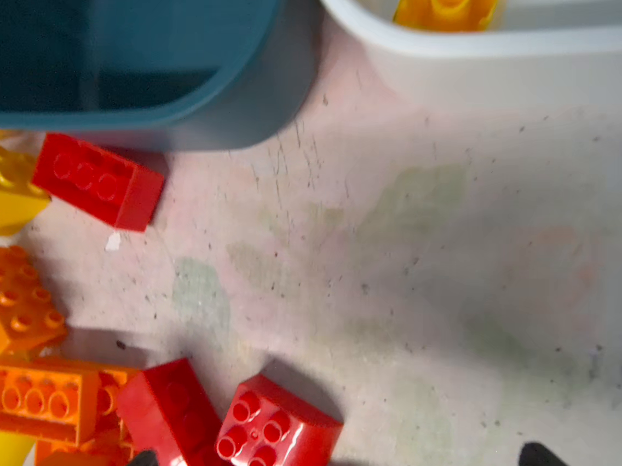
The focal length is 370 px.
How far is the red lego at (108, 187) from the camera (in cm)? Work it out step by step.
Real span: about 7.1 cm
Edges: (38, 157), (155, 208)
Span in the image = sqrt((155 - 38)^2 + (208 - 157)^2) = 128 px
Depth = focal length * real span / span in the image = 370 * 7.1 / 128 = 20.5 cm
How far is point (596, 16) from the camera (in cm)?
15.0
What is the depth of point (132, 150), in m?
0.204
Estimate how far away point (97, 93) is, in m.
0.214
